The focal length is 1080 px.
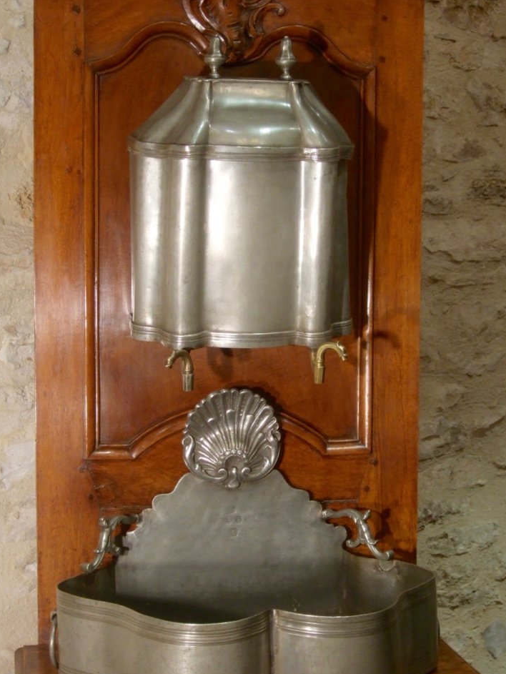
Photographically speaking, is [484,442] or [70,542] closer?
[70,542]

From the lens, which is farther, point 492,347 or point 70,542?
point 492,347

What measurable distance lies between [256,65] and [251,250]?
39 cm

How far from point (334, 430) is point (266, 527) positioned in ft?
0.71

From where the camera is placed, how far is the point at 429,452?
2.42 m

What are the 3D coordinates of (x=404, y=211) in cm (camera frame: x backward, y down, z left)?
(-197, -23, -27)

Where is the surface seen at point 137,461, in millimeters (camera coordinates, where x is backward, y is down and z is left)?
(-1909, 220, 205)

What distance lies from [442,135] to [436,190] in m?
0.12

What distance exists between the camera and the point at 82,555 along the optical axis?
1916 mm

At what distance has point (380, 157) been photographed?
196 centimetres

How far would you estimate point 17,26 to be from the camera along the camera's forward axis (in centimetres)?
204

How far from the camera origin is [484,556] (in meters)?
2.47

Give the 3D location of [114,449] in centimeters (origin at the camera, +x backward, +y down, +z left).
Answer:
(-190, 20, 24)

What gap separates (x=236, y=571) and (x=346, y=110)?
2.78 feet

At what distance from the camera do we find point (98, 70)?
6.10ft

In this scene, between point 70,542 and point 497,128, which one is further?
point 497,128

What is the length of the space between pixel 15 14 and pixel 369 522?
3.80 feet

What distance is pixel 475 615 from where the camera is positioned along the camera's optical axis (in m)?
2.47

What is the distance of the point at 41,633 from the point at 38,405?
41cm

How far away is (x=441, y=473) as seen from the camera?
2433 millimetres

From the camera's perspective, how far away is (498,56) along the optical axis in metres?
2.39
